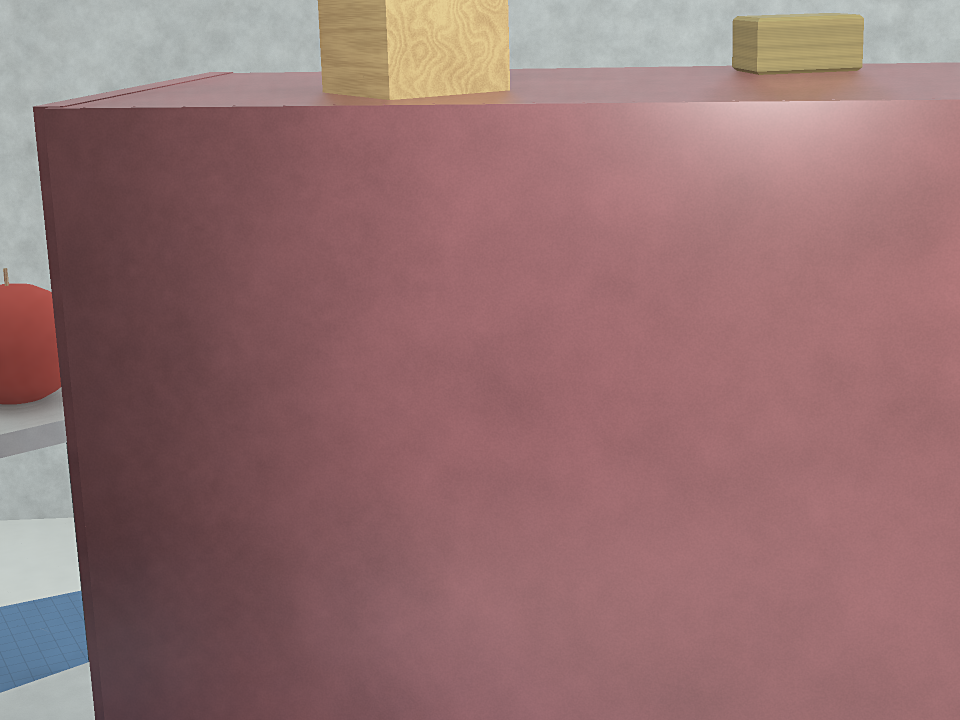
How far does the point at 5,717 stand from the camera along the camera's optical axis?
1.00 meters

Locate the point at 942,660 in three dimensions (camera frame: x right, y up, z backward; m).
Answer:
(0.167, -0.108, -0.545)

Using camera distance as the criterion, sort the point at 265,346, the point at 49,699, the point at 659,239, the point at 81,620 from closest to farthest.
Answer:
the point at 659,239
the point at 265,346
the point at 49,699
the point at 81,620

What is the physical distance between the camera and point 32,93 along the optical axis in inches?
126.18

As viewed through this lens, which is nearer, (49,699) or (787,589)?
(787,589)

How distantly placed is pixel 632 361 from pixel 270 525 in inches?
6.19

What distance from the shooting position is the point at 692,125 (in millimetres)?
515

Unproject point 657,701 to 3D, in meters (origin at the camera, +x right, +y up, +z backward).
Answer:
(0.067, -0.129, -0.572)

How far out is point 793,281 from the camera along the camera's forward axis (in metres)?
0.52

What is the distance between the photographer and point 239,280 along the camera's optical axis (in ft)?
1.85

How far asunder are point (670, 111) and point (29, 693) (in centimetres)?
71.5

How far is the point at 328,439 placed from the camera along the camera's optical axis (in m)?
0.57

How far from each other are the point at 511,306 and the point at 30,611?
2.588 feet

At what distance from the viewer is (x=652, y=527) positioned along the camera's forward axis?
1.820ft

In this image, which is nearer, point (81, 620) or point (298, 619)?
point (298, 619)

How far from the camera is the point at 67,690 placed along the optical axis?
104.0cm

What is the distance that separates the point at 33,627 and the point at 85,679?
0.461 ft

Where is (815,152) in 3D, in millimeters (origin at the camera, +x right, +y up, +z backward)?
(113, 70, -509)

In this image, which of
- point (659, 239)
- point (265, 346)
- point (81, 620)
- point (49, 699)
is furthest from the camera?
point (81, 620)

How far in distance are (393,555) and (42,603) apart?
2.384 feet

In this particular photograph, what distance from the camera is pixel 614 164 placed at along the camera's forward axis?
0.52 m

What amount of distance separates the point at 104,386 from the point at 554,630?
0.648 ft
